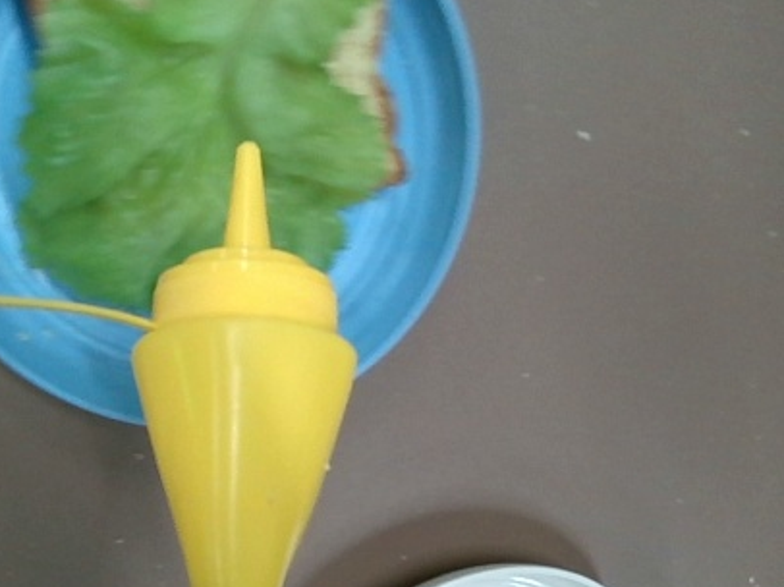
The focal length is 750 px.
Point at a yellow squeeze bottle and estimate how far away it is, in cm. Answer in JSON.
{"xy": [244, 367], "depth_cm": 13.1}
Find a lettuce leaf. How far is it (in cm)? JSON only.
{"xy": [149, 95], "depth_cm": 22.6}
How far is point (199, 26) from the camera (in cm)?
22.2
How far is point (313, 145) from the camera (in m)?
0.247
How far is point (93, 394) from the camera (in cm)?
27.8
